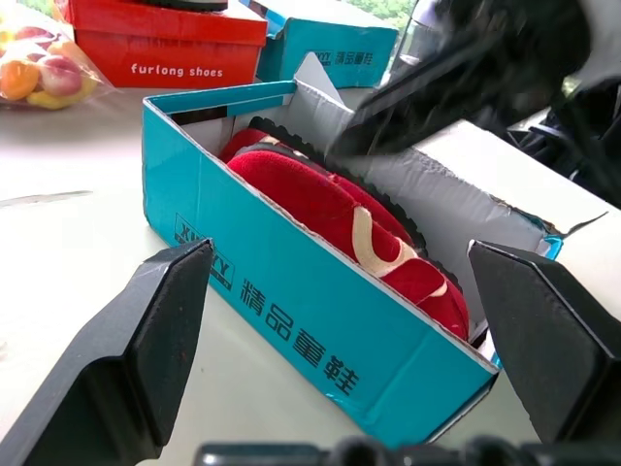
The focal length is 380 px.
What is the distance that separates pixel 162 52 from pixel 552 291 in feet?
1.333

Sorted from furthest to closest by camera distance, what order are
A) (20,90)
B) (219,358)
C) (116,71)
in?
(116,71)
(20,90)
(219,358)

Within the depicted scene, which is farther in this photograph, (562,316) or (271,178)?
(271,178)

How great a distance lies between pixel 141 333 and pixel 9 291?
0.184 m

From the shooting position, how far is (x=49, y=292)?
198mm

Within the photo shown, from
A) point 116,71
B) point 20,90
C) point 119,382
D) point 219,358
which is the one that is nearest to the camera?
point 119,382

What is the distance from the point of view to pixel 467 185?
8.69 inches

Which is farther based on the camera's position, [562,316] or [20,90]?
[20,90]

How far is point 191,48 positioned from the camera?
38.4cm

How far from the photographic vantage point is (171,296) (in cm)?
7.3

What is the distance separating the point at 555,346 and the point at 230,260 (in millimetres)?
154

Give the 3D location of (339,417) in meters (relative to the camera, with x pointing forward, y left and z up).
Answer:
(0.181, -0.014, -0.088)

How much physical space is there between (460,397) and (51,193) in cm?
27.2

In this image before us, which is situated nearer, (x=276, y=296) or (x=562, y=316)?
(x=562, y=316)

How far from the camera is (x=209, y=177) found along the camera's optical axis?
0.590 feet

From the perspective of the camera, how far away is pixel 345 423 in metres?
0.179

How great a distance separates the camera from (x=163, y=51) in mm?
374

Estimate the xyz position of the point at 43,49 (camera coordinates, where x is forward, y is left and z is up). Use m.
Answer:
(0.298, 0.212, 0.147)

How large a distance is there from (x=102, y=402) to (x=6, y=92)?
12.71 inches

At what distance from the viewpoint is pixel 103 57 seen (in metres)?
0.350

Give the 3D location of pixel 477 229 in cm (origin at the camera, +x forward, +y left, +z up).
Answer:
(22.6, -9.9, 0.3)

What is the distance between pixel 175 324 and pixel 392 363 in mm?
101

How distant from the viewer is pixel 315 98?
266 mm
